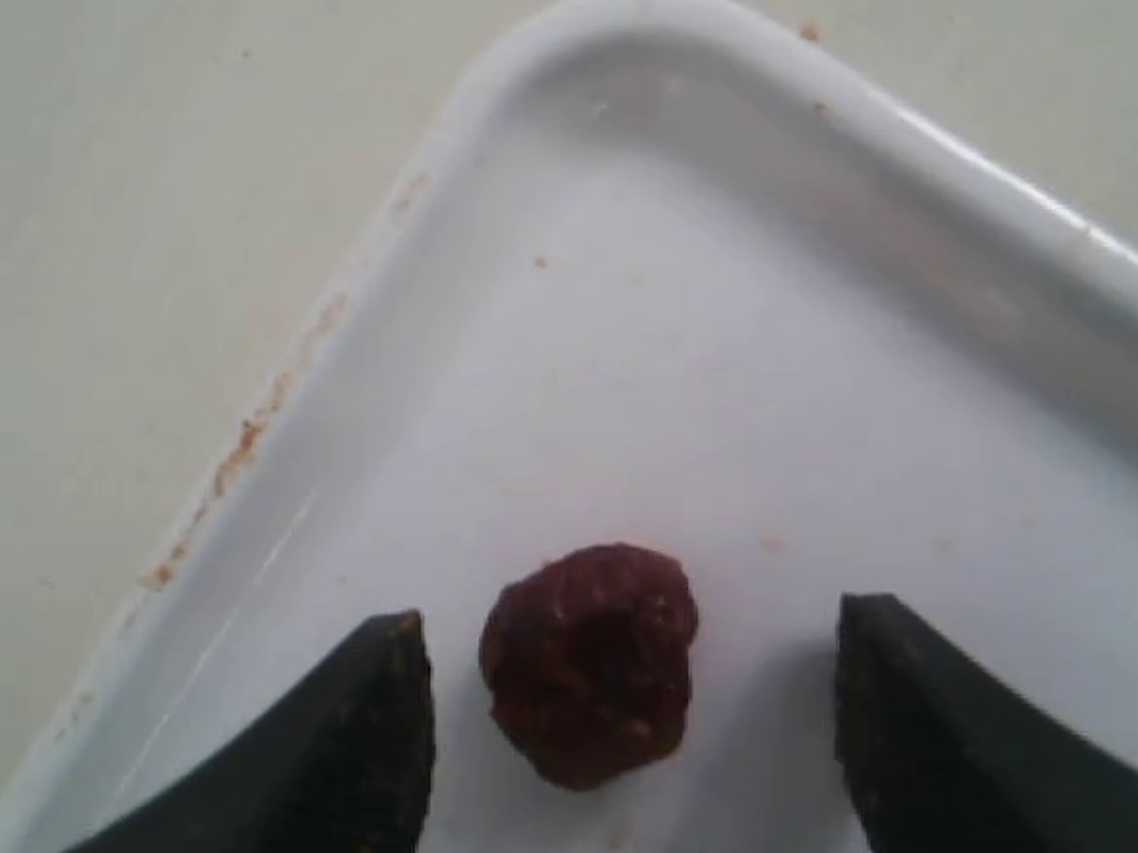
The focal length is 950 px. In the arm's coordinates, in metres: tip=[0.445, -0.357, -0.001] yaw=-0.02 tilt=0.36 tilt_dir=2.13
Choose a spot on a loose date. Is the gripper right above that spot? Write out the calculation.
Loose date: at (588, 665)
Where the gripper would land: (630, 676)
Error right in the image ≈ -0.005 m
Error up in the image ≈ 0.003 m
Image right, in the arm's axes = (cos(yaw), sin(yaw)) = (cos(-0.02), sin(-0.02)) = (1.000, -0.020)
Image up, in the arm's axes = (-sin(yaw), cos(yaw)) = (0.020, 1.000)
Move = error right × image right + error up × image up = -0.005 × (1.000, -0.020) + 0.003 × (0.020, 1.000) = (-0.005, 0.003) m
New position = tip + move = (0.445, -0.357) + (-0.005, 0.003) = (0.440, -0.354) m
Distance to move = √((-0.005)² + 0.003²) = 0.006 m
Lined up (within 0.02 m)? 0.006 < 0.02, so yes
